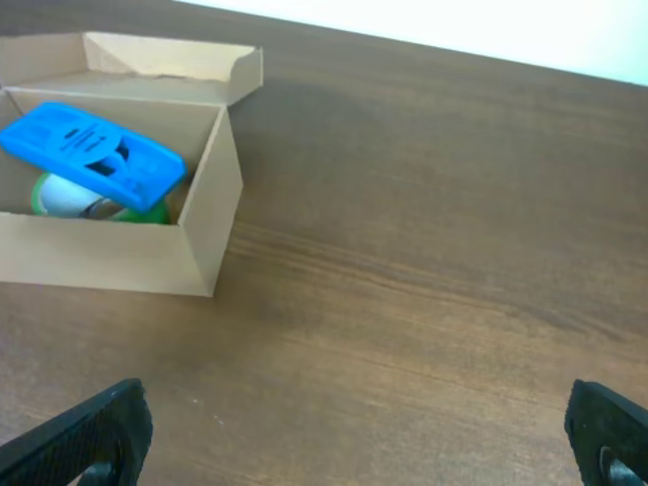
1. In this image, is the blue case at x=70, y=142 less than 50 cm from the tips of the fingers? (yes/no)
Yes.
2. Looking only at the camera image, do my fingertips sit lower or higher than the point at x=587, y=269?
Lower.
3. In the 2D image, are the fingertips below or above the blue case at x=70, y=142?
Below.
